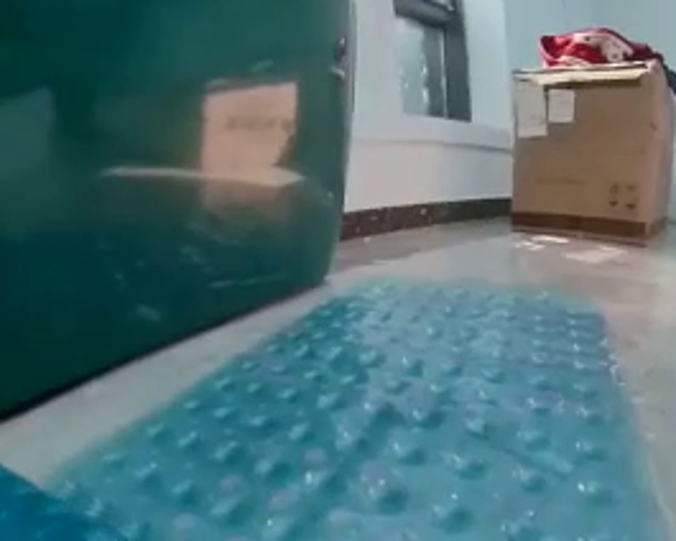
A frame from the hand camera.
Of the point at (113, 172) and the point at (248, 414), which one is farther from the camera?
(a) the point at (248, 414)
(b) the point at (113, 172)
b
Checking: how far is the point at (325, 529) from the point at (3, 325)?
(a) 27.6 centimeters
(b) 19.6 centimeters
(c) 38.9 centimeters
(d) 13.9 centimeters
c
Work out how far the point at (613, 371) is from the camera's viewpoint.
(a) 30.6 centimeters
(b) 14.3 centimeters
a
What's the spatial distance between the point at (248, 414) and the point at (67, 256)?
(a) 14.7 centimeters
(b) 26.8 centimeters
b
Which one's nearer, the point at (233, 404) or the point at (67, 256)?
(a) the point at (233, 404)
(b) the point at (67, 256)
a
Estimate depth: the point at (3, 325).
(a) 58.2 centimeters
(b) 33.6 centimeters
b
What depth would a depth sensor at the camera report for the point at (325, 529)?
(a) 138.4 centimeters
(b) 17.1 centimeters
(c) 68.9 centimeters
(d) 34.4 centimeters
b
